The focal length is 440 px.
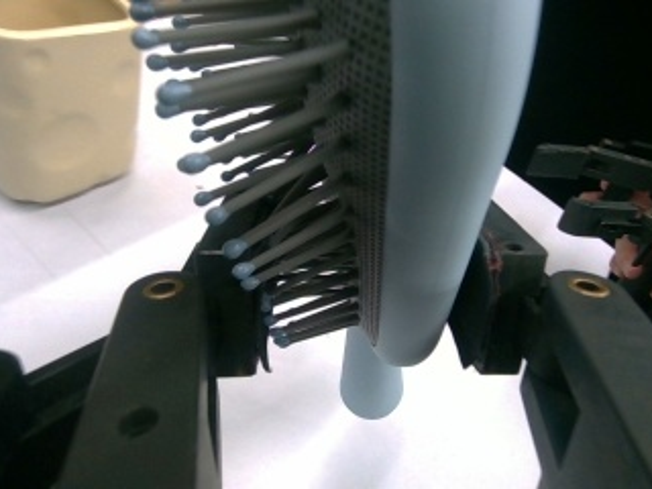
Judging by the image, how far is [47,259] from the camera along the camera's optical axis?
0.240 metres

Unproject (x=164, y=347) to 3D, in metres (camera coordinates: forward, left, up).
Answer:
(0.064, 0.024, -0.015)

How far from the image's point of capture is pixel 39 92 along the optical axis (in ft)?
0.665

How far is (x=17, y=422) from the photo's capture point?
0.197ft

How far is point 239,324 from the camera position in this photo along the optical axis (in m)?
0.087

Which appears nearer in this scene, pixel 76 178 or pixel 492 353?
pixel 492 353

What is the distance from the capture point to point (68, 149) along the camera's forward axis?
23.8 cm

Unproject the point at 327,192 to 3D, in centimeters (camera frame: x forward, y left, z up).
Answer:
(7.6, 0.0, 0.9)

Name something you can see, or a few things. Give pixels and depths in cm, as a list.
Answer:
- white table sheet [21,265]: 23.3 cm
- hairbrush [439,174]: 6.1 cm

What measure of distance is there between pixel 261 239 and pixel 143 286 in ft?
0.074

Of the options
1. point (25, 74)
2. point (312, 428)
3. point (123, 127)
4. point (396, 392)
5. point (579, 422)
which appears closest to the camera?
point (579, 422)

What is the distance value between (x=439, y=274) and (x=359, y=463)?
0.622ft

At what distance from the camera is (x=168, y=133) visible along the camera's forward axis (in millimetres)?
340

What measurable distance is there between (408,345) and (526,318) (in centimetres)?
2.5

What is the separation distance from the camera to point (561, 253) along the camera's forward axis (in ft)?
1.329

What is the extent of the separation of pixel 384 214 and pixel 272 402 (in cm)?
19.1

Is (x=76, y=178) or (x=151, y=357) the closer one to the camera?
(x=151, y=357)

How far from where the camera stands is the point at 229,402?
0.744 feet
